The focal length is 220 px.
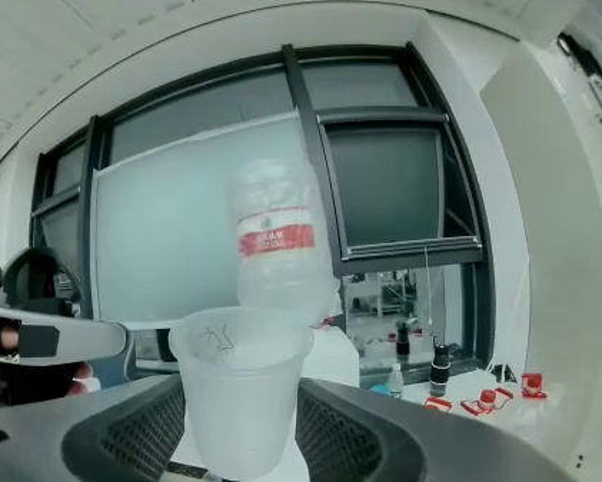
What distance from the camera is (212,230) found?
120.3 centimetres

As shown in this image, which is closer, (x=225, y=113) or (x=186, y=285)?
(x=186, y=285)

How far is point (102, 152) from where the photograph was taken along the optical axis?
1.334 m

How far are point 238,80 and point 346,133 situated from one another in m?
0.939

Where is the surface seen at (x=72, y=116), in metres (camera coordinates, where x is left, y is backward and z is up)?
(1.913, -1.153, 1.264)

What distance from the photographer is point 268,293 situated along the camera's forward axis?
19.56 inches

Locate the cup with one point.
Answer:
(239,374)

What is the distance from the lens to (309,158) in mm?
1180

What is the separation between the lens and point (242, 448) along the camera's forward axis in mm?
80

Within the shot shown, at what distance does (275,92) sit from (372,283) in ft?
4.782

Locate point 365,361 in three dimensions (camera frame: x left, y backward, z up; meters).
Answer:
(-0.449, -1.285, -0.753)

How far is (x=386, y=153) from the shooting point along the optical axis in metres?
1.349

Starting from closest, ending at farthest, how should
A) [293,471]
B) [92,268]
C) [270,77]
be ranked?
[293,471]
[92,268]
[270,77]

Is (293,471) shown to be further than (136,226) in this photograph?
No

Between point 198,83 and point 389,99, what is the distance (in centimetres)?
140.9

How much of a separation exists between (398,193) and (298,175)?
996mm

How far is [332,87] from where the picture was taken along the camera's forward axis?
145.7 cm

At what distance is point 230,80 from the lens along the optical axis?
4.808 ft
